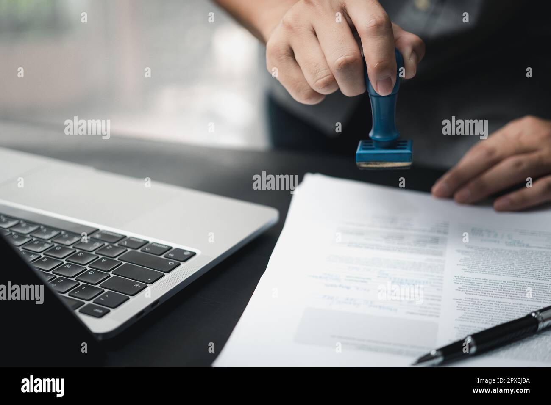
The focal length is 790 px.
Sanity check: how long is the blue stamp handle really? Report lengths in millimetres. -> roughly 64mm
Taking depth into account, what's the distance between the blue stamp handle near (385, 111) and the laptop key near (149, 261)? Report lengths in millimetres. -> roughly 177mm
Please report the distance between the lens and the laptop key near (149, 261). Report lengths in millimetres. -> roughly 475mm
